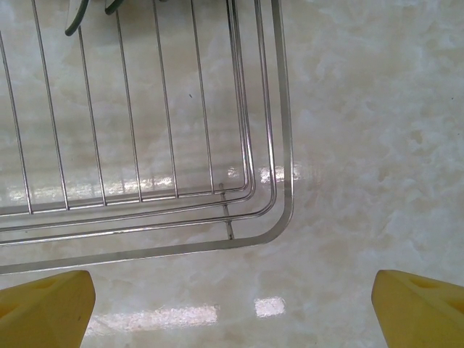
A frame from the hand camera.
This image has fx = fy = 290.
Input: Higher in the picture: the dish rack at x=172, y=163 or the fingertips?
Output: the dish rack at x=172, y=163
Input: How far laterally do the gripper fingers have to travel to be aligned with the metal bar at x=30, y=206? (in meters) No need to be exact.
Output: left 0.18 meters
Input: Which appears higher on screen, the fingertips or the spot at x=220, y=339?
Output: the fingertips
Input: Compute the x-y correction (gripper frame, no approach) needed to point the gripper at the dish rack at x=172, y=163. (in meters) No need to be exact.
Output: left 0.05 meters, then down 0.03 meters
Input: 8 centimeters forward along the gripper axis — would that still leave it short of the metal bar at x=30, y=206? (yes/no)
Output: yes
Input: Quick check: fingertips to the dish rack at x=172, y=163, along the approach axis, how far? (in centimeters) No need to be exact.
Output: 17 centimeters
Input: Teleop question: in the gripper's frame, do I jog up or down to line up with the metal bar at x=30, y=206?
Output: down
